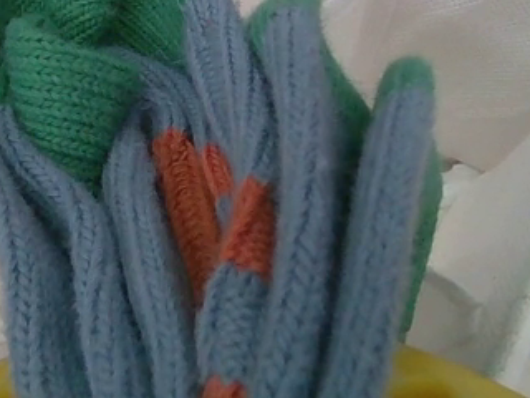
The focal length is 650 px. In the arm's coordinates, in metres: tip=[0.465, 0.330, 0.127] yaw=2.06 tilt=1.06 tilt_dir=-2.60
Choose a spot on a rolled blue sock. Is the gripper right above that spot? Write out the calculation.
Rolled blue sock: pixel (194, 249)
Where the gripper would land: (198, 353)
Gap right in the image ≈ 0.002 m
Gap up in the image ≈ 0.004 m
Image right, in the arm's axes = (cos(yaw), sin(yaw)) = (cos(2.06), sin(2.06)) = (-0.470, 0.883)
Image up, in the arm's axes = (-sin(yaw), cos(yaw)) = (-0.883, -0.470)
Move = gap right × image right + gap up × image up = 0.002 × (-0.470, 0.883) + 0.004 × (-0.883, -0.470) = (-0.004, 0.000) m
Target = tip + move = (0.465, 0.330) + (-0.004, 0.000) = (0.461, 0.330) m
Length of the move = √((-0.004)² + 0.000²) = 0.004 m
Lined up (within 0.02 m)? 0.004 < 0.02, so yes
